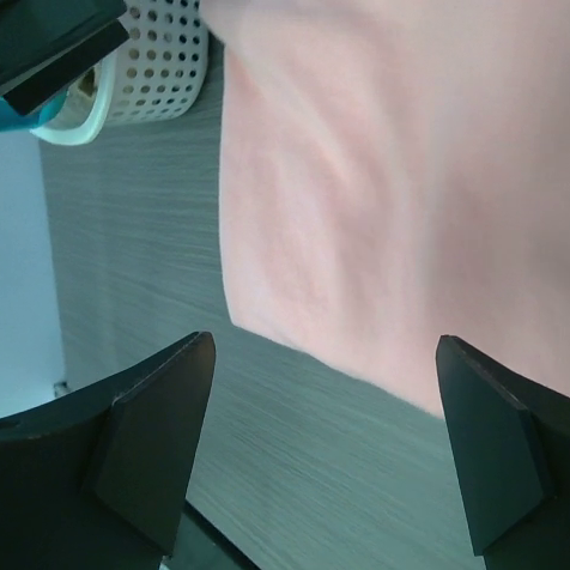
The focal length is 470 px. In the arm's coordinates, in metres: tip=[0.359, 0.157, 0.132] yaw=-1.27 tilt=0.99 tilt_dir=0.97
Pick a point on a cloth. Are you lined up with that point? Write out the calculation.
Cloth: pixel (477, 170)
Where the gripper would land if lowered vertically: (447, 308)
Error right in the picture ≈ 0.010 m
Error up in the picture ≈ 0.059 m
Picture right, in the arm's axes = (cos(yaw), sin(yaw)) = (cos(-1.27), sin(-1.27)) = (0.296, -0.955)
Picture up, in the arm's axes = (-sin(yaw), cos(yaw)) = (0.955, 0.296)
Move = error right * picture right + error up * picture up = 0.010 * (0.296, -0.955) + 0.059 * (0.955, 0.296) = (0.059, 0.008) m
New position = tip + move = (0.359, 0.157) + (0.059, 0.008) = (0.418, 0.165) m
Length of the move = sqrt(0.059^2 + 0.008^2) = 0.060 m
Lined up (within 0.02 m)? 0.060 >= 0.02, so no
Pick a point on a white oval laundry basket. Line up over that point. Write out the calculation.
White oval laundry basket: pixel (152, 77)
Where the gripper would land if lowered vertically: (447, 308)
Error right in the picture ≈ -0.201 m
Error up in the picture ≈ 0.126 m
Picture right, in the arm's axes = (cos(yaw), sin(yaw)) = (cos(-1.27), sin(-1.27)) = (0.296, -0.955)
Picture up, in the arm's axes = (-sin(yaw), cos(yaw)) = (0.955, 0.296)
Move = error right * picture right + error up * picture up = -0.201 * (0.296, -0.955) + 0.126 * (0.955, 0.296) = (0.061, 0.229) m
New position = tip + move = (0.359, 0.157) + (0.061, 0.229) = (0.420, 0.386) m
Length of the move = sqrt(0.061^2 + 0.229^2) = 0.237 m
Already lined up (within 0.02 m)? 0.237 >= 0.02, so no
